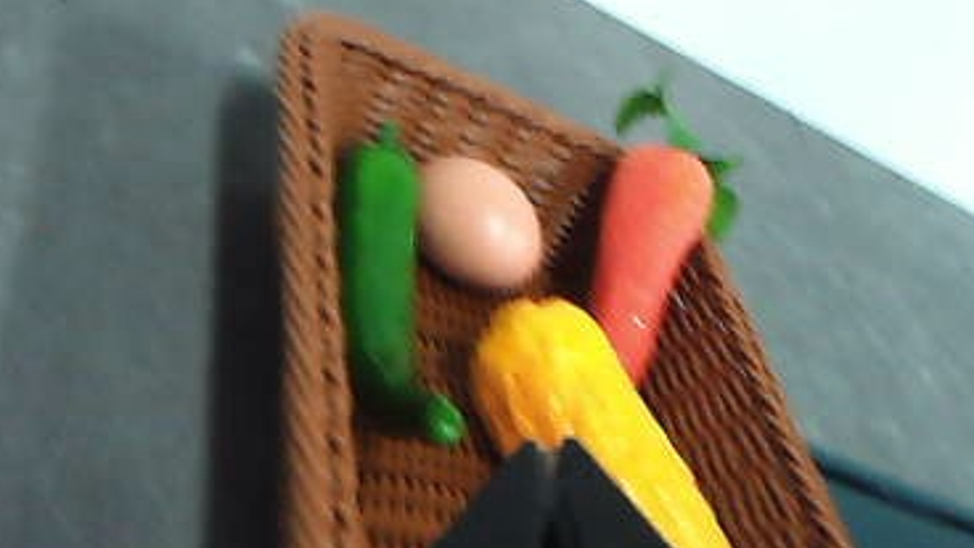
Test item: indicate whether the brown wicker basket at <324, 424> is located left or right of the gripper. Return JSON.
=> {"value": "left"}
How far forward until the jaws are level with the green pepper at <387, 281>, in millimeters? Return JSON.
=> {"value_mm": 242}
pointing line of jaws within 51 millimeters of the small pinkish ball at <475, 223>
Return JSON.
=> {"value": false}
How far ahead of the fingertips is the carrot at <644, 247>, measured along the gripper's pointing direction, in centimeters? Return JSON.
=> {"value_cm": 31.5}
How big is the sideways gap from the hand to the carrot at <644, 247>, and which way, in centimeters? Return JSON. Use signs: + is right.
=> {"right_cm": 3.4}
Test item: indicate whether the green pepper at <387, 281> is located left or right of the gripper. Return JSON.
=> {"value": "left"}
